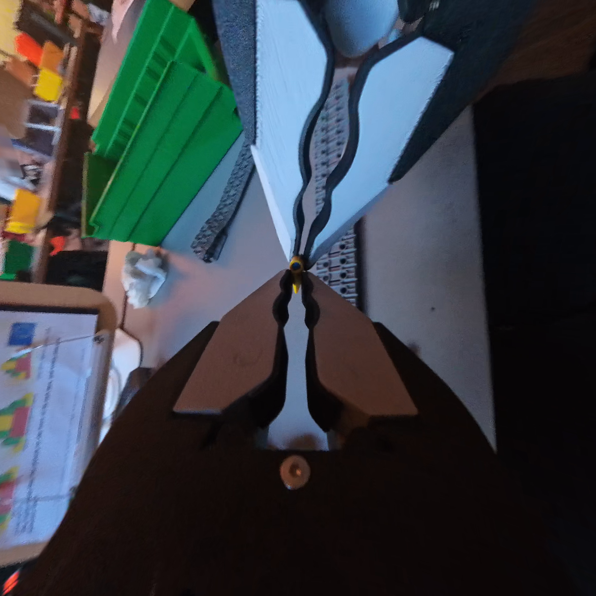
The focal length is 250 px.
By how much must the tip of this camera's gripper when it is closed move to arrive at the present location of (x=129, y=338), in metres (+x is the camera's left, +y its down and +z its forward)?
(0.309, 0.089, 0.307)

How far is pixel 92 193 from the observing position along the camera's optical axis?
423 millimetres

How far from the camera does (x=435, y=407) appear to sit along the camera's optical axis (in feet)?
0.217

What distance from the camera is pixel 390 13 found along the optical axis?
8.7 cm

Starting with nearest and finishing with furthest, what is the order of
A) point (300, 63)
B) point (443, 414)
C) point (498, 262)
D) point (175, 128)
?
point (443, 414) → point (300, 63) → point (498, 262) → point (175, 128)

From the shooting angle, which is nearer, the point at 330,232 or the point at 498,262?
the point at 330,232

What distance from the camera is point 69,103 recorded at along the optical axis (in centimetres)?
139.3

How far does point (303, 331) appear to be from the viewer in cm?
22.8

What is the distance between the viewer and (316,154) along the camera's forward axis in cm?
24.2

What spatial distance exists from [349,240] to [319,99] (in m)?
0.122

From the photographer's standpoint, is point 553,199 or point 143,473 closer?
point 143,473

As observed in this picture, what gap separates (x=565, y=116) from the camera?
0.651 ft

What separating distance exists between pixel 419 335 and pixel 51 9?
6.218 meters

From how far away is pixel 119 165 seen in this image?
30.7cm

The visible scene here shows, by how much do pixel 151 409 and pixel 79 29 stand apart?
2454 millimetres

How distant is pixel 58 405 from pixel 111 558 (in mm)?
428

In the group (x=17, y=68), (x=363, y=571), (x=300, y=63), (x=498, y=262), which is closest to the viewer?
(x=363, y=571)

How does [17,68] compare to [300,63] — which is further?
[17,68]

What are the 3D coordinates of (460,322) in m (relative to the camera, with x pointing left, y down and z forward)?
(-0.101, 0.015, 0.154)

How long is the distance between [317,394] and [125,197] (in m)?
0.405

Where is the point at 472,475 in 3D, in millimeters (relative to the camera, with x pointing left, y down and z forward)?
(-37, 38, 53)

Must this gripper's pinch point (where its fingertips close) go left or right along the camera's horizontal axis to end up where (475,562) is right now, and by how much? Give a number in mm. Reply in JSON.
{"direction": "right", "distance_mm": 28}

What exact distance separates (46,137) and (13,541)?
201.3 cm

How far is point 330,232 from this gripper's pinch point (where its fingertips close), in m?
0.036

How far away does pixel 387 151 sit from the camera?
0.321 ft

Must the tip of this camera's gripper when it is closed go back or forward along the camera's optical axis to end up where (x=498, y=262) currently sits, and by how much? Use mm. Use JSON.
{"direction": "forward", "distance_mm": 71}

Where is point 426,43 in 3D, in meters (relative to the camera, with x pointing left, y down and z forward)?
(-0.040, -0.078, 0.077)
